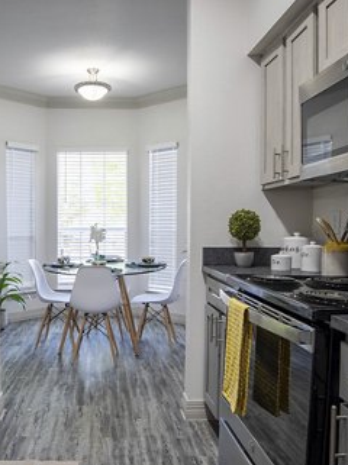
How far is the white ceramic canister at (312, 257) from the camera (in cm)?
242.6
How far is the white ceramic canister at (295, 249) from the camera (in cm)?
256.2
